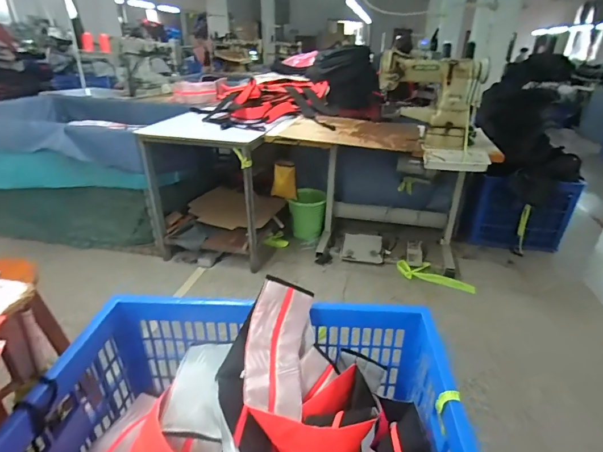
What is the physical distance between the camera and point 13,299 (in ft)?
2.266

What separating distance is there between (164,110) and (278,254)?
1.220 metres

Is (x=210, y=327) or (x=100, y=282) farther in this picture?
(x=100, y=282)

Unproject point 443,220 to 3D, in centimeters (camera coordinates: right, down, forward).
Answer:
(82.2, -3.4, 196.3)

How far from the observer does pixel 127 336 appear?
95.1cm

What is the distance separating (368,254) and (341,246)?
182mm

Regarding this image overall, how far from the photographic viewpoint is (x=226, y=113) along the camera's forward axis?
1962 mm

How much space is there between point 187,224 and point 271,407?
4.754ft

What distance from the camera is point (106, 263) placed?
193.5 cm

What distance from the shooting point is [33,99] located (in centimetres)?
227.6

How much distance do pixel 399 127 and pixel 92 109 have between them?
193.1cm

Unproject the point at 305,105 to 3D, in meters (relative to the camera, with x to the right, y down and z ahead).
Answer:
(0.032, -0.714, 2.109)

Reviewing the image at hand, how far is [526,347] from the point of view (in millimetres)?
1577

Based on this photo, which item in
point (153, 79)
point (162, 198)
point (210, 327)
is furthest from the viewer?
point (153, 79)

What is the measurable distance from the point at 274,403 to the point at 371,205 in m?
1.524

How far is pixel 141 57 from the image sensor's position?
8.242 ft

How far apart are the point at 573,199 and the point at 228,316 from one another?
2041 millimetres

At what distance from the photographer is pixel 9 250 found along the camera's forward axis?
207.6cm

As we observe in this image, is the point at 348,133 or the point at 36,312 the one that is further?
the point at 348,133

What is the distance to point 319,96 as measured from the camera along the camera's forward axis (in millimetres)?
2255

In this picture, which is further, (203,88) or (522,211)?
(203,88)

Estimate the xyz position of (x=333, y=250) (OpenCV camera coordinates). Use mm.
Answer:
(193, 145, 2057)

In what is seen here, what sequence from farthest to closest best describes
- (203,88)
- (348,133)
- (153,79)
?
1. (153,79)
2. (203,88)
3. (348,133)
